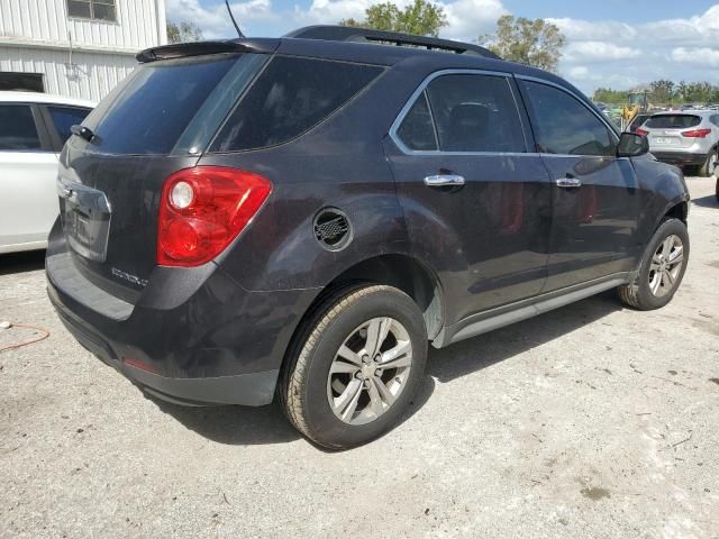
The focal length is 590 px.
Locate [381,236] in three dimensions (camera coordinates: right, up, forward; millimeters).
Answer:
(95, 143, 2555)

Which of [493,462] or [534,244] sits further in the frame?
[534,244]

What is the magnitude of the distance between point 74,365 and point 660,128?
15150mm

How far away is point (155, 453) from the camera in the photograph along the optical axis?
268cm

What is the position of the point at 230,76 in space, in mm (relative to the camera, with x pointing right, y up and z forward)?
(-514, 770, 2361)

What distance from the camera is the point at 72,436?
9.14ft

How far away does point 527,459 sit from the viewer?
273 cm

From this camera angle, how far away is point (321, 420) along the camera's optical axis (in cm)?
256

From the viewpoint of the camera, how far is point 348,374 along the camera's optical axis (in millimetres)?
2697

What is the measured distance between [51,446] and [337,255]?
1.61 m

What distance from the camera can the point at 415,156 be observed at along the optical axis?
2.75 metres

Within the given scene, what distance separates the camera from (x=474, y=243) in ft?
9.90

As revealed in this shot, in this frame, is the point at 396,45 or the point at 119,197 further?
the point at 396,45

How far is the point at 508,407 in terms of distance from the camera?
320 cm

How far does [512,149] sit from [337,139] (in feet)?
4.03

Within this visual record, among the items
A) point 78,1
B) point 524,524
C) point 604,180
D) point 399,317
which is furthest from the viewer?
point 78,1

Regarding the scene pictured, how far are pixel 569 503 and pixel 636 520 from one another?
25cm

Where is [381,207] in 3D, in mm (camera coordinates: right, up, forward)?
(95, 271, 2566)

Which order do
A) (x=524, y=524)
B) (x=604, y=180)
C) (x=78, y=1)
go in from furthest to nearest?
1. (x=78, y=1)
2. (x=604, y=180)
3. (x=524, y=524)

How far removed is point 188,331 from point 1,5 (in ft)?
42.7

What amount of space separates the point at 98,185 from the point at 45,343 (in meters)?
1.74

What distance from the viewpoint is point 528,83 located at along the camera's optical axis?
138 inches

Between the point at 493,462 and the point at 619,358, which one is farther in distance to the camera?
the point at 619,358
